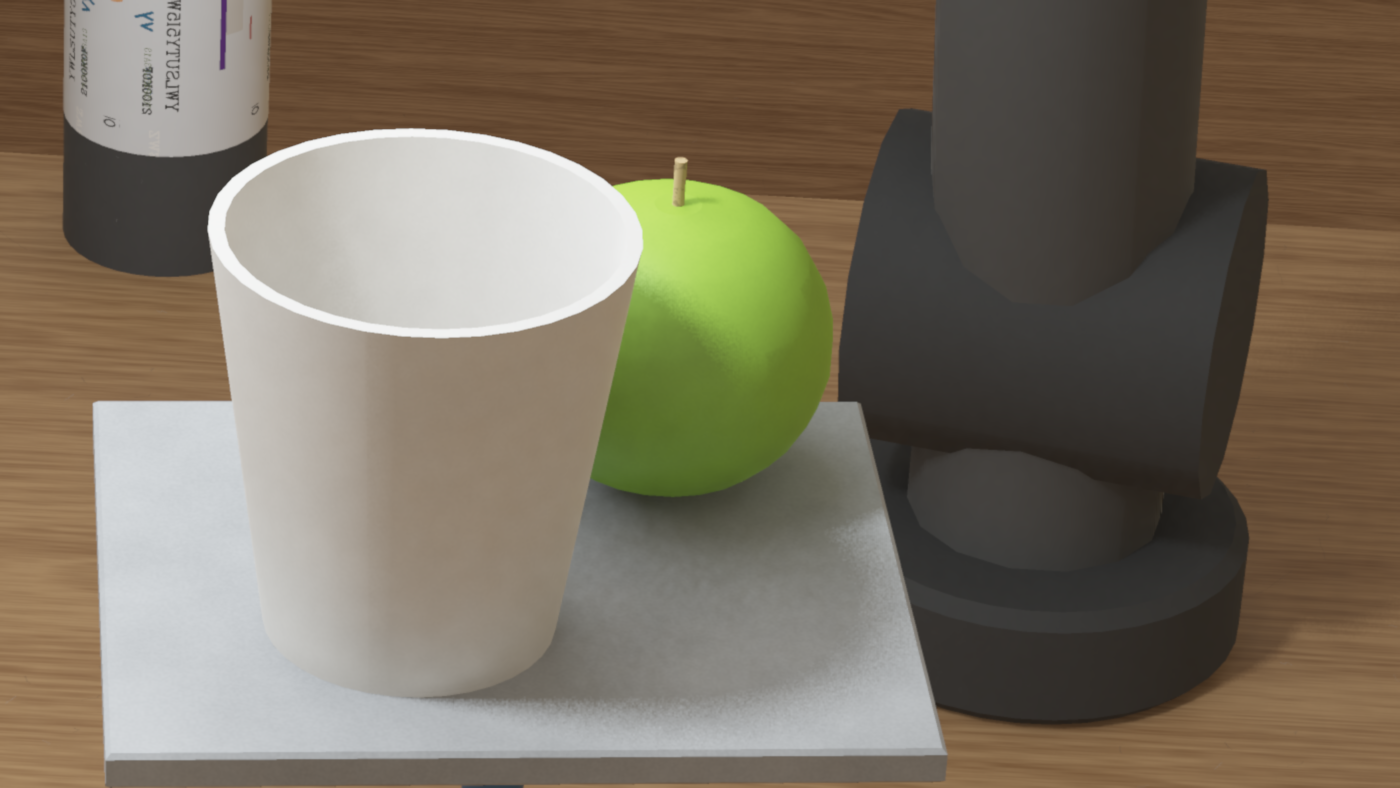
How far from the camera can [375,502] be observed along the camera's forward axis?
1.173m

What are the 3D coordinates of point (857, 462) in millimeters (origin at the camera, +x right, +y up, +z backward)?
(33, -14, -1291)

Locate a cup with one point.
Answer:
(412,430)

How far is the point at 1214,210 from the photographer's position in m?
1.578

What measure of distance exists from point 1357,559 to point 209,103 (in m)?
0.357

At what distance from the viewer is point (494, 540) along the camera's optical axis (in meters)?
1.182

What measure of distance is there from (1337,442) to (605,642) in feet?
1.878

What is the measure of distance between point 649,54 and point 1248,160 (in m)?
0.327

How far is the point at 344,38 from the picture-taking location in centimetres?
328.6

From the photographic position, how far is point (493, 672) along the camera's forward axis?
1.205 m

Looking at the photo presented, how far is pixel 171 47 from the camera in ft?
5.784

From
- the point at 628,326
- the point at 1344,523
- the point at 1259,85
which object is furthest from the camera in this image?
the point at 1259,85

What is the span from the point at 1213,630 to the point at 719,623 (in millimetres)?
419

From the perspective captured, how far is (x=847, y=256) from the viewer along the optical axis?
1.837 m

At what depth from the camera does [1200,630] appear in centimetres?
162.4

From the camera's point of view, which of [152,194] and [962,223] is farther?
[152,194]

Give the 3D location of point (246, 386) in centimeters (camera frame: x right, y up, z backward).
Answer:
(-8.7, 0.1, -117.8)

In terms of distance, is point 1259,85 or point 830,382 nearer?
point 830,382
